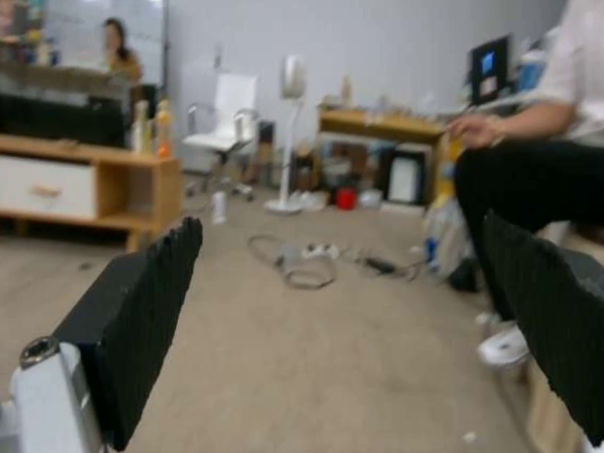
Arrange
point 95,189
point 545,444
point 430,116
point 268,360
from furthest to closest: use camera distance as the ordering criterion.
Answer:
point 430,116 → point 95,189 → point 268,360 → point 545,444

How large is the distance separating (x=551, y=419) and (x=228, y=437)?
2.646 ft

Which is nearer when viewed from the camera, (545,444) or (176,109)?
(545,444)

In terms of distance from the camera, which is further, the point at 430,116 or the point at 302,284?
the point at 430,116

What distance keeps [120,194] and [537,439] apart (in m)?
1.865

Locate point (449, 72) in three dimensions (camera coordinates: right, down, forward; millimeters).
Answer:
(1875, -1472, 4336)

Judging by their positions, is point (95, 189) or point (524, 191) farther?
point (95, 189)

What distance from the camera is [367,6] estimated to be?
4.280 m

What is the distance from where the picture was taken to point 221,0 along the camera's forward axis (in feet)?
14.069

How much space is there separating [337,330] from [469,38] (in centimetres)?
414.4

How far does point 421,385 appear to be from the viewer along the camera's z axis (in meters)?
1.071

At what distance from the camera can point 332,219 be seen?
2937mm

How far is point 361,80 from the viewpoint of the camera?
436.3 centimetres

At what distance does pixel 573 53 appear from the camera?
99.1cm

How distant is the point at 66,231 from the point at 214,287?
1.013 meters

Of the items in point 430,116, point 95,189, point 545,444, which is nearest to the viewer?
point 545,444

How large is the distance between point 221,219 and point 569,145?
2.058 meters

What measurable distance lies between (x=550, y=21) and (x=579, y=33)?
4.316 metres

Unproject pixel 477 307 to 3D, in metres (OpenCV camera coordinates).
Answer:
(0.848, 0.291, 1.631)

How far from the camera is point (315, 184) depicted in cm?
365.3

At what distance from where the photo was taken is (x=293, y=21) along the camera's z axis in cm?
430.7

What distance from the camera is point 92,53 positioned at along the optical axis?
264.8 cm

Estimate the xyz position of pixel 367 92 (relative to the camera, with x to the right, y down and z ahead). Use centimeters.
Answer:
(83.3, -127.7, 436.7)
